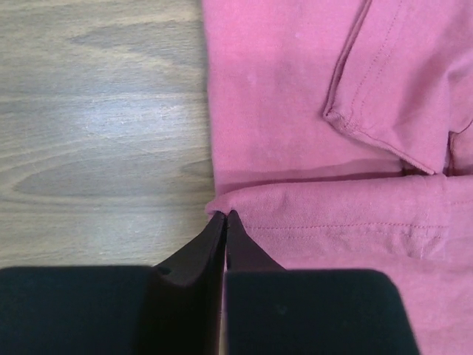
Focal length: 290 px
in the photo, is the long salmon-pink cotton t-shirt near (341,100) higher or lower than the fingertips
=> The long salmon-pink cotton t-shirt near (341,100) is higher in the photo.
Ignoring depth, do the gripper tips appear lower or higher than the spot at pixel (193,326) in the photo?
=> The gripper tips are higher in the photo.
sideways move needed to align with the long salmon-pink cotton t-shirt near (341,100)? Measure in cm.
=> Maybe 6 centimeters right.
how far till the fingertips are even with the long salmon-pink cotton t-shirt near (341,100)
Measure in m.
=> Approx. 0.04 meters.
